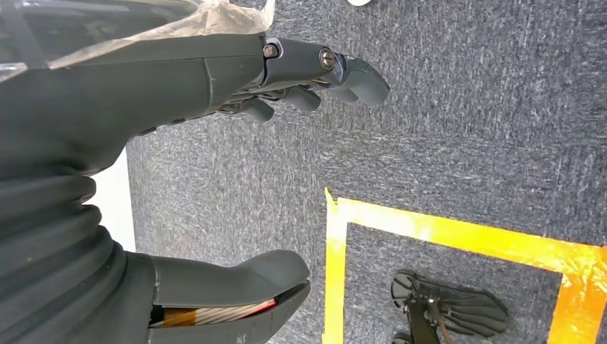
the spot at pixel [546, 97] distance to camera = 0.539 m
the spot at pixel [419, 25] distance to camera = 0.646 m
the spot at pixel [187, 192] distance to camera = 1.324 m
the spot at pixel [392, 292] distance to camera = 0.770 m
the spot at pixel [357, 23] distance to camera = 0.730 m
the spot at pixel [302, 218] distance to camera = 0.942 m
